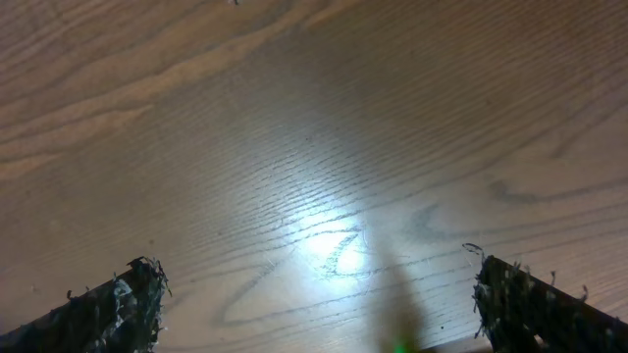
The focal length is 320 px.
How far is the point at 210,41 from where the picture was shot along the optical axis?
0.813 feet

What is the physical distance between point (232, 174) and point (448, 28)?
21.1 cm

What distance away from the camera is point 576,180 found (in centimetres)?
27.1

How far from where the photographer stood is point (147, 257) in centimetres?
32.2

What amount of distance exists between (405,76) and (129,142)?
9.54 inches

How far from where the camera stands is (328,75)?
252 millimetres

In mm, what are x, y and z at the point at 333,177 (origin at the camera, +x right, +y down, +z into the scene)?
(20, 2, 282)

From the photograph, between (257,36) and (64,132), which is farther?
(64,132)

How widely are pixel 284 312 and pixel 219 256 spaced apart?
0.093 m

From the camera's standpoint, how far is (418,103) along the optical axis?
10.08 inches

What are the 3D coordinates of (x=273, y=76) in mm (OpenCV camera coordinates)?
(-30, -79, 255)

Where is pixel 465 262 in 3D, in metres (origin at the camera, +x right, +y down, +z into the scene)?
(0.149, 0.084, 0.305)

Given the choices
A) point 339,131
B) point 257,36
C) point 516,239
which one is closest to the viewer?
point 257,36

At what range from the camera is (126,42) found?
9.88 inches

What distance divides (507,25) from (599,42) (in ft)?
0.226

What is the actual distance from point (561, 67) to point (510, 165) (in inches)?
3.24

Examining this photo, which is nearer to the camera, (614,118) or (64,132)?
(614,118)

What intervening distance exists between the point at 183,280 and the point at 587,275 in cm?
39.9

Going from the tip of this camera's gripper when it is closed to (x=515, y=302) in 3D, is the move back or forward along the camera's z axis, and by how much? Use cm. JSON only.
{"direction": "back", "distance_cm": 1.9}

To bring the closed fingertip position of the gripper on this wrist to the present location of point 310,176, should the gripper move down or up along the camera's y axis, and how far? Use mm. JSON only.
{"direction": "up", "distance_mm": 33}

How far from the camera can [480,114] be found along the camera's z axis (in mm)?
257

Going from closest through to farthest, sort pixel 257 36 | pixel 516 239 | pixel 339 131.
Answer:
pixel 257 36 < pixel 339 131 < pixel 516 239

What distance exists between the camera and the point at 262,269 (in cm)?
32.0

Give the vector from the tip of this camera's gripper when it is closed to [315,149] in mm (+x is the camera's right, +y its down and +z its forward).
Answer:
(4, -57, 179)

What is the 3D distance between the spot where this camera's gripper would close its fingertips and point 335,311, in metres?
0.264

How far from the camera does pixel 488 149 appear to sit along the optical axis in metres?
0.266

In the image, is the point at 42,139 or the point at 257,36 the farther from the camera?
the point at 42,139
